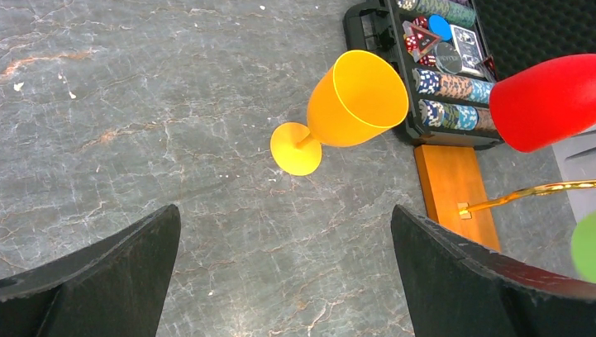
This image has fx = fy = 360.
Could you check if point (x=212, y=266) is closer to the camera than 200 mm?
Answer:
No
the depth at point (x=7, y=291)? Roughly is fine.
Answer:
65 mm
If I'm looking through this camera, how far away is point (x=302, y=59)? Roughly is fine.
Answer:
526 mm
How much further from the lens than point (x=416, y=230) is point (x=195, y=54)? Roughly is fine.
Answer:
330 mm
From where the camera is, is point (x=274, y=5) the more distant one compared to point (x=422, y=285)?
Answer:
Yes
